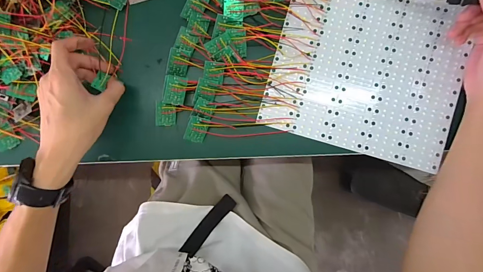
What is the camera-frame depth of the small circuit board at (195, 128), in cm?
38.2
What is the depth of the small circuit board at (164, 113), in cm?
38.8
